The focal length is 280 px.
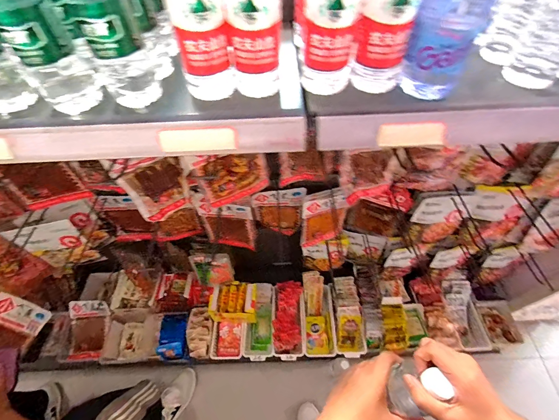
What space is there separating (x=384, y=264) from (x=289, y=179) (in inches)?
24.09

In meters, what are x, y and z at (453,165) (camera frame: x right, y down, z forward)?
(0.441, -0.114, 0.723)

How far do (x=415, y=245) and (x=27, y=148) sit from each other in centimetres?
105.0

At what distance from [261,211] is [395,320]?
69.1 cm

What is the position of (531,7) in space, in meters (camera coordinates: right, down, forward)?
(0.316, -0.253, 0.357)

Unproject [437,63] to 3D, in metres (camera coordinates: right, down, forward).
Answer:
(0.188, -0.173, 0.338)

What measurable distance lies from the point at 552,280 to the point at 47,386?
2.00 meters

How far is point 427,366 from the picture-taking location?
1.117 ft

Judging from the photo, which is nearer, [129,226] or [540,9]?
[540,9]

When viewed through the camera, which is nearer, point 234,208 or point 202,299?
point 234,208

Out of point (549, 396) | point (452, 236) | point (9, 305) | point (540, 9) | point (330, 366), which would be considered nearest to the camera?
point (540, 9)

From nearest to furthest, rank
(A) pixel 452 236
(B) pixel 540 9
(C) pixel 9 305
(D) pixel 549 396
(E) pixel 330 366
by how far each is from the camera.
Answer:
1. (B) pixel 540 9
2. (C) pixel 9 305
3. (A) pixel 452 236
4. (E) pixel 330 366
5. (D) pixel 549 396

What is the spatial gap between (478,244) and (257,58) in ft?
3.52

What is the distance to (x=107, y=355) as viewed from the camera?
1.20 m

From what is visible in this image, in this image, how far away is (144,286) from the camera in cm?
121.7

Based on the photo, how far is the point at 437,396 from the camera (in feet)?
1.04

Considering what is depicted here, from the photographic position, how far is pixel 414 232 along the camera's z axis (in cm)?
95.9

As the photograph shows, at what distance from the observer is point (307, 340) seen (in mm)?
1180

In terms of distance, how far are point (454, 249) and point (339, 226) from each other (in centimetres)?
44.5

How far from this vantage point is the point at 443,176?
0.76 metres

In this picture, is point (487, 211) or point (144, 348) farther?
point (144, 348)

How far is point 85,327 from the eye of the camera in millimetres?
1198

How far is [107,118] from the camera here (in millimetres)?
369
